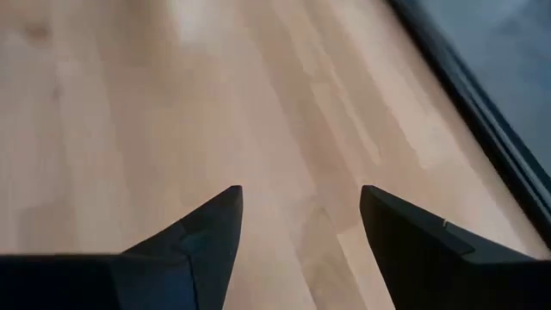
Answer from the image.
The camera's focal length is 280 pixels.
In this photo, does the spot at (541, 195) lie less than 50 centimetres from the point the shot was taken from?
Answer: yes
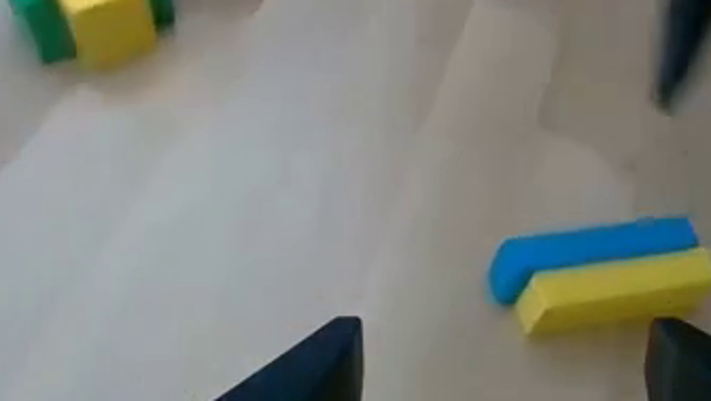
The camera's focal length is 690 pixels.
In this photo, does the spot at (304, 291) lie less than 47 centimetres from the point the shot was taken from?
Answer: yes
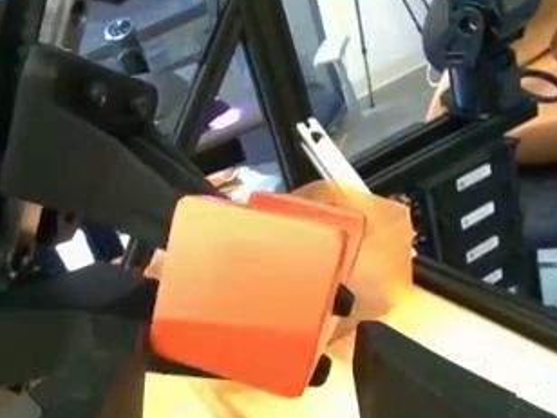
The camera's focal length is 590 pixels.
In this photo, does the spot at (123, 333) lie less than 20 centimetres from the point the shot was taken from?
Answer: yes
